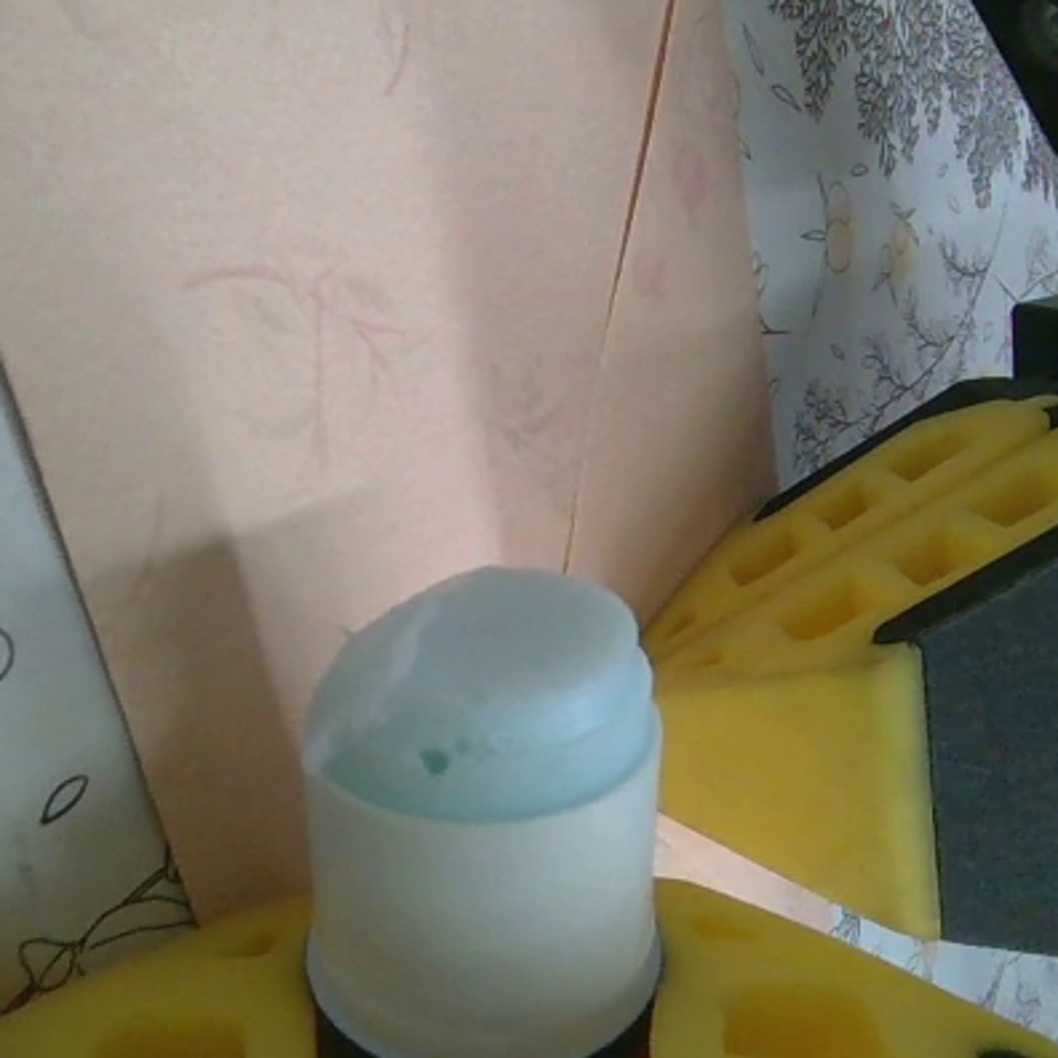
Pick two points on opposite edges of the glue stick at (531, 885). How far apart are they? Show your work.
Real size ≈ 2.1 cm
Edge pixels: (313, 885), (650, 885)
Size in pixels = 650 − 313 = 337 px
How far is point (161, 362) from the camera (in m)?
0.08
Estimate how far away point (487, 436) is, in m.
0.11
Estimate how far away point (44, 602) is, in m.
0.07
